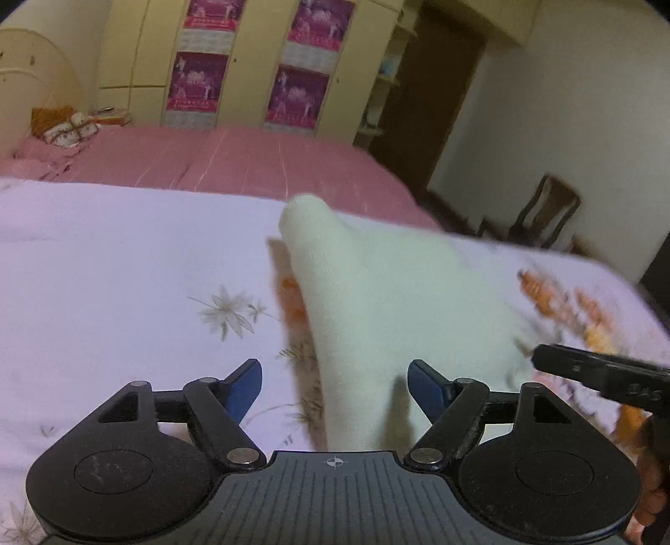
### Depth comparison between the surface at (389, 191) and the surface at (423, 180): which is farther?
The surface at (423, 180).

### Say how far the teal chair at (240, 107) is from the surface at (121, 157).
I can't answer that: there isn't a teal chair in the photo.

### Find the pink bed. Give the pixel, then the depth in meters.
(235, 159), 1.20m

